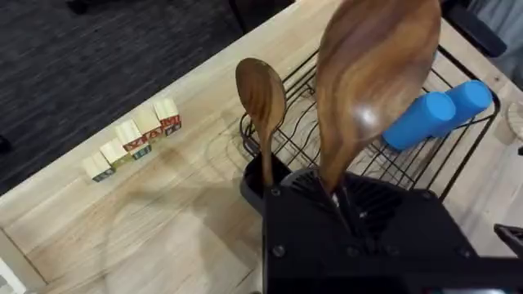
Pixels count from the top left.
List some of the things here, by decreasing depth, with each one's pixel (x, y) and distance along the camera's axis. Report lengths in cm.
1. black wire dish rack: [435, 164]; 57.3 cm
2. blue cup: [470, 98]; 47.9 cm
3. blue cup: [428, 113]; 45.4 cm
4. small wooden toy block: [136, 153]; 45.2 cm
5. small wooden toy block: [167, 112]; 43.7 cm
6. small wooden toy block: [113, 151]; 43.2 cm
7. small wooden toy block: [146, 121]; 42.7 cm
8. small wooden toy block: [96, 166]; 42.2 cm
9. small wooden toy block: [127, 132]; 41.6 cm
10. wooden spoon: [261, 90]; 32.0 cm

